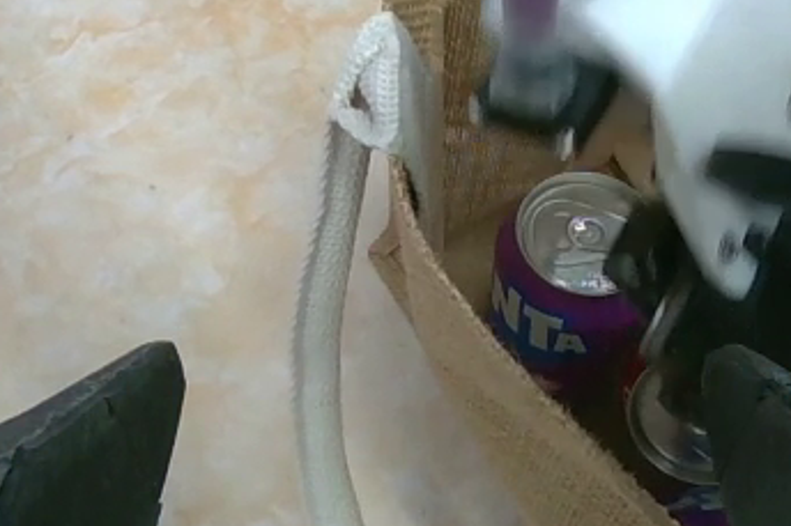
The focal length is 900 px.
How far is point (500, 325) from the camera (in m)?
0.364
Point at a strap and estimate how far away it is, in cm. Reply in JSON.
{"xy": [366, 120], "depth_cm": 18.4}
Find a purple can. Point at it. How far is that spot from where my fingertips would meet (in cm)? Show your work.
Where the fingertips would meet: at (442, 369), depth ~ 14.9 cm
Purple can: at (559, 315), depth ~ 32.7 cm
Forward = object depth - fingertip depth = 32.7 - 14.9 = 17.8 cm
Right of the fingertips ~ 4.4 cm
Down from the fingertips ~ 0.3 cm
Straight-line distance = sqrt(forward**2 + right**2 + down**2) = sqrt(17.8**2 + 4.4**2 + 0.3**2) = 18.3 cm
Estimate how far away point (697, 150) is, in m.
0.173
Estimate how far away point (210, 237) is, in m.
0.459
